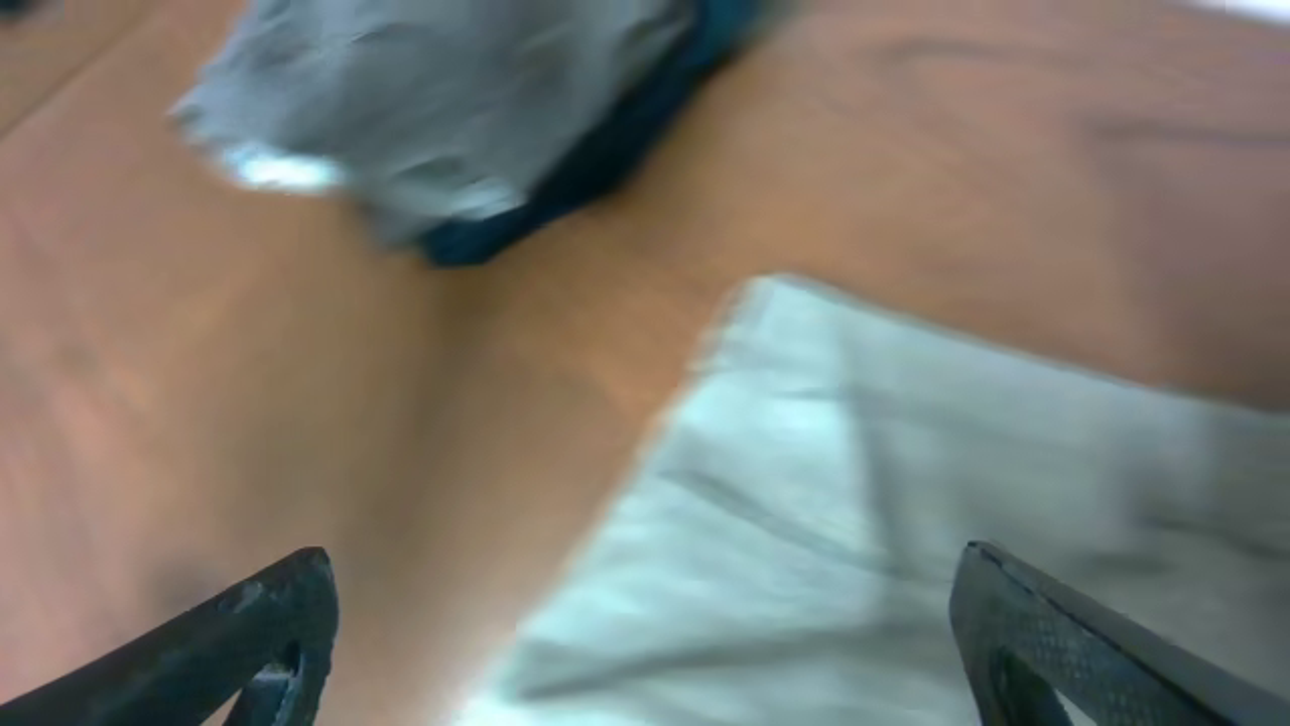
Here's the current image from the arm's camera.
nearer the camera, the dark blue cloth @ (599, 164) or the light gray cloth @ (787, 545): the light gray cloth
